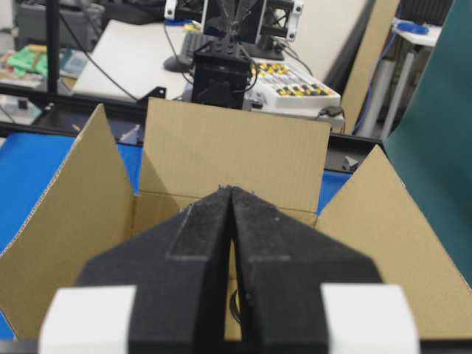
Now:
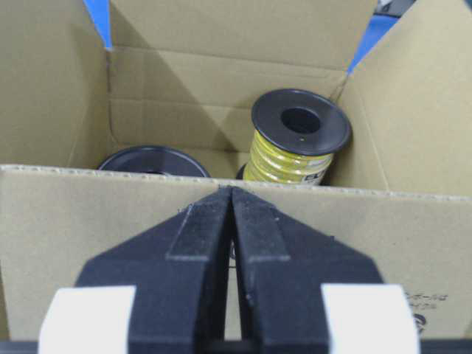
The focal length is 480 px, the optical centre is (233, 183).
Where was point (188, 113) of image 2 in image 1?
hidden
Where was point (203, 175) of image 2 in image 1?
hidden
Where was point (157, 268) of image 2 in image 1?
on the gripper
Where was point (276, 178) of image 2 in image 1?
hidden
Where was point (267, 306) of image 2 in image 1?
on the gripper
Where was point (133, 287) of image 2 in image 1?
on the gripper
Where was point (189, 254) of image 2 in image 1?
on the gripper
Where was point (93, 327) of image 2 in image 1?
on the gripper
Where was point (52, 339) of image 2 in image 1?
on the gripper
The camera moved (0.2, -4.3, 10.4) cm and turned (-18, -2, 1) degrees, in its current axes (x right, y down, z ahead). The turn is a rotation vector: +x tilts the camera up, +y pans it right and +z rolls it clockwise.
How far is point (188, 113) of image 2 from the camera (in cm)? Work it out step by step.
Match in image 1: hidden, so can't triangulate
Estimated depth: about 44.1 cm
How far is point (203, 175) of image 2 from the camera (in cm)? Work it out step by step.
Match in image 1: hidden, so can't triangulate
Estimated depth: about 33.1 cm
